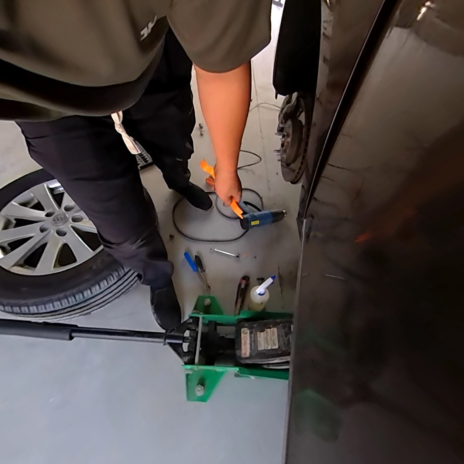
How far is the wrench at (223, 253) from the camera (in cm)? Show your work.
Opposite edges: (210, 249), (240, 257)
Physical size parallel to the image plane ~ 14.7 cm
Size in pixels = sqrt((240 - 210)**2 + (257 - 249)**2) = 31 px
Focal length ~ 240 px
Depth = focal length * physical size / size in pixels = 240 * 14.7 / 31 = 113.8 cm
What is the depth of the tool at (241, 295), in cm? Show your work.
Opposite edges: (245, 274), (235, 314)
Physical size parallel to the image plane ~ 17.5 cm
Size in pixels = sqrt((245 - 235)**2 + (314 - 274)**2) = 41 px
Depth = focal length * physical size / size in pixels = 240 * 17.5 / 41 = 102.4 cm
